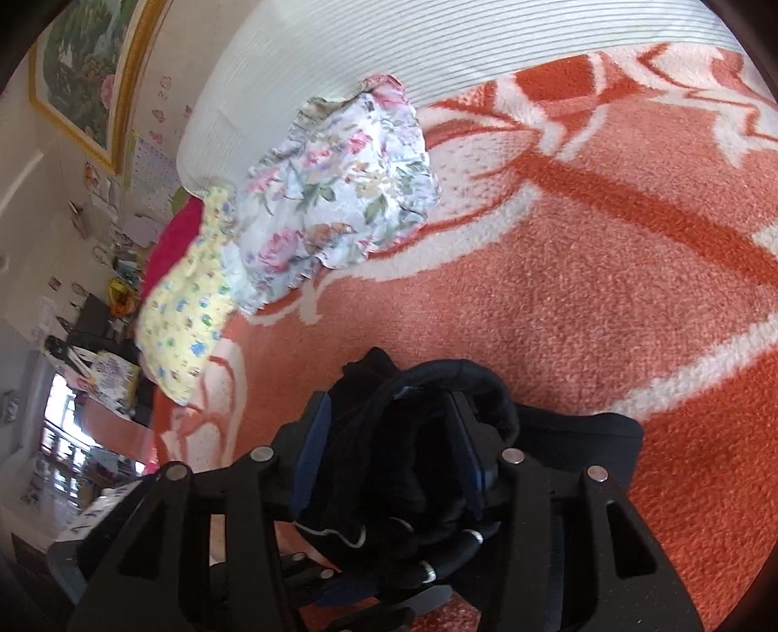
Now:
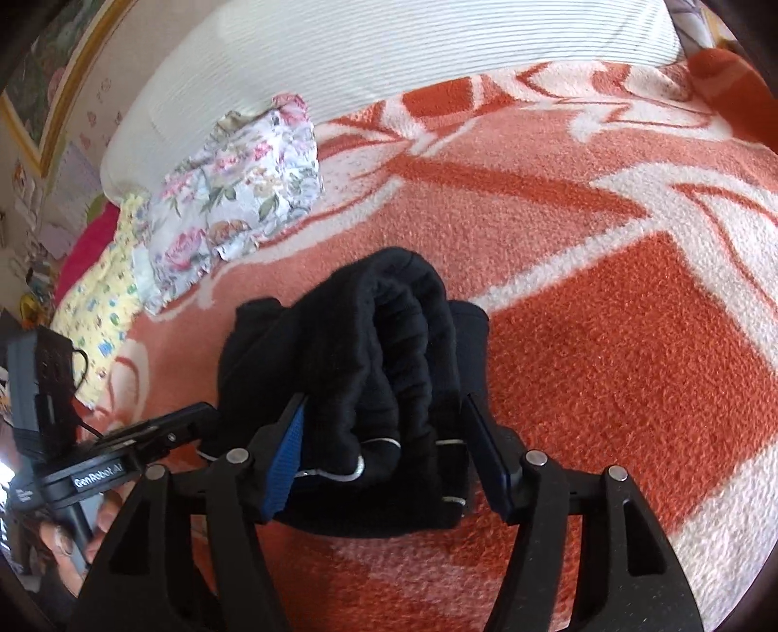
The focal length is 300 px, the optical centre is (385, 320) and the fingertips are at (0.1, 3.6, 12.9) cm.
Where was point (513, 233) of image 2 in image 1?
[682, 303]
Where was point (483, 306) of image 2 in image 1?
[642, 407]
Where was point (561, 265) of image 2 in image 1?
[725, 360]
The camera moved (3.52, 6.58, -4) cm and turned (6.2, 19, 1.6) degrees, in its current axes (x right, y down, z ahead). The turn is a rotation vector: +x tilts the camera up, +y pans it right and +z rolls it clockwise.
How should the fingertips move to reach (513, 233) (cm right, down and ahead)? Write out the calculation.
In image 1: (682, 303)
Lens distortion: large, but it mostly cancels out here
Without the rotation = (682, 303) rotated by (-6.2, -19, -1.6) degrees = (529, 331)
Shift in y = 331 − 233 = 98 px
Pixels from centre = 331 − 320 = 11 px
Depth = (focal length × move down − pixels from centre × move ahead) / shift = (300 × 6.58 − 11 × (-4)) / 98 = (1974 − (-44)) / 98 = 2018 / 98 = 20.6 cm
Right of the camera ≈ 9.7 cm
Down from the camera ≈ -6.6 cm
Offset = (right, down, depth) − fingertips = (9.7, -6.6, 20.6) − (0.1, 3.6, 12.9) = (9.6, -10.2, 7.7) cm
Between the fingers? no
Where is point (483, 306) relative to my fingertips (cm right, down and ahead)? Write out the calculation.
In image 1: (642, 407)
Lens distortion: too large to triangulate
Depth by eye ≈ 18.7 cm
Right of the camera ≈ 6.4 cm
Down from the camera ≈ -0.9 cm
Offset = (right, down, depth) − fingertips = (6.4, -0.9, 18.7) − (0.1, 3.6, 12.9) = (6.3, -4.5, 5.8) cm
Between the fingers? no
